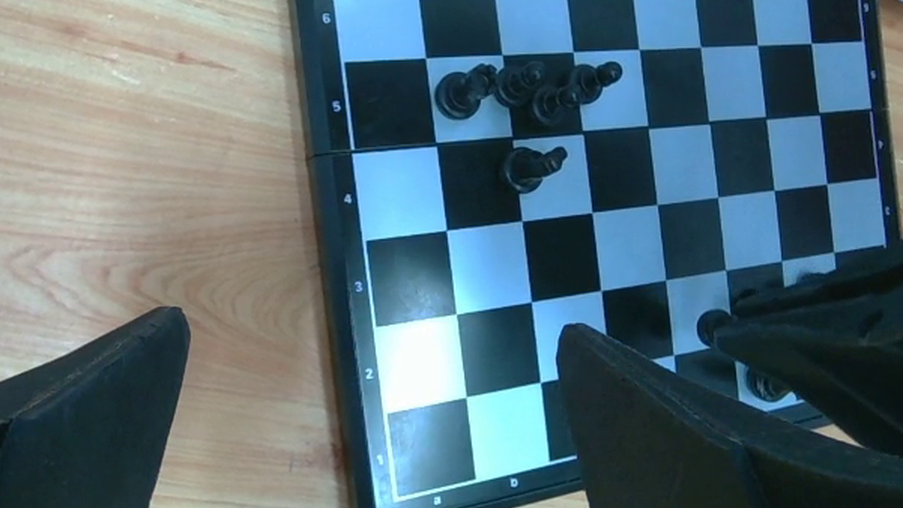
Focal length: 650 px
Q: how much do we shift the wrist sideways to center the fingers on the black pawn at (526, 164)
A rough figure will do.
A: It's 6 centimetres to the right.
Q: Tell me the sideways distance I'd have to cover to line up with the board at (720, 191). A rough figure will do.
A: That's 15 centimetres to the right.
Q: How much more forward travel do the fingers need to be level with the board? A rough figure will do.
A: Around 12 centimetres forward.
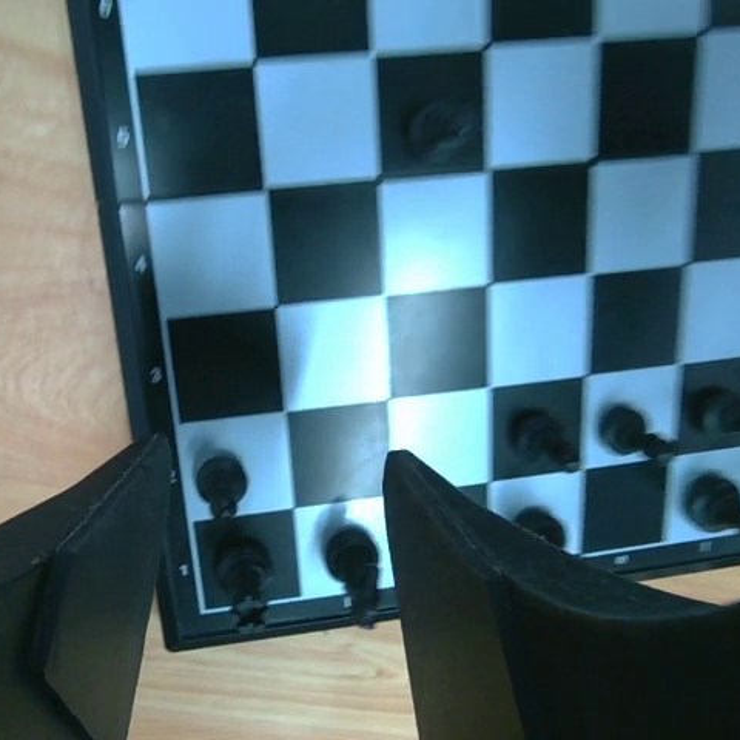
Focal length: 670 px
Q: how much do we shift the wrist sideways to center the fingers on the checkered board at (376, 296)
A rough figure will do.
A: It's 3 centimetres to the right.
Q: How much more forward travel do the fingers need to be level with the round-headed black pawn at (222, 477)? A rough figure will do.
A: Around 2 centimetres forward.
